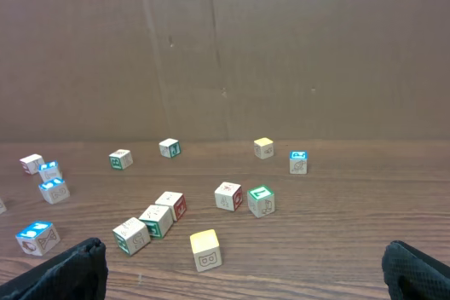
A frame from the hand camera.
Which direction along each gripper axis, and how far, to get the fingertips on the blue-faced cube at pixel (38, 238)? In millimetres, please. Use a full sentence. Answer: You'd move 273 mm to the left, 174 mm down and 198 mm forward.
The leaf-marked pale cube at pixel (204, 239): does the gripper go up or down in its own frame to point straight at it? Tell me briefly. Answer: It's down.
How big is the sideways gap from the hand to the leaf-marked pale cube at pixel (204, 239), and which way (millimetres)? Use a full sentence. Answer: The left/right gap between the gripper fingers and the leaf-marked pale cube at pixel (204, 239) measures 56 mm to the left.
